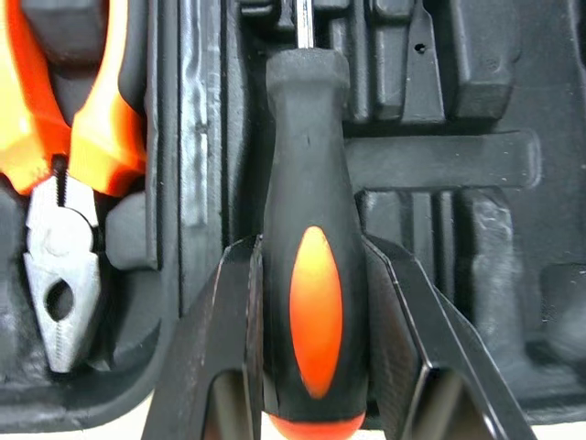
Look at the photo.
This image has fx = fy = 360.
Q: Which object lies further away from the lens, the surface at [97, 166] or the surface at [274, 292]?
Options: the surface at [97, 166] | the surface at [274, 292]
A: the surface at [97, 166]
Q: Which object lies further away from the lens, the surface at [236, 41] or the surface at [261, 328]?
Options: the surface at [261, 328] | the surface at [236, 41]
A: the surface at [236, 41]
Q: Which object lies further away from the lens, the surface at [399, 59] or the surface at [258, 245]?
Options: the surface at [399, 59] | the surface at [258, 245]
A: the surface at [399, 59]
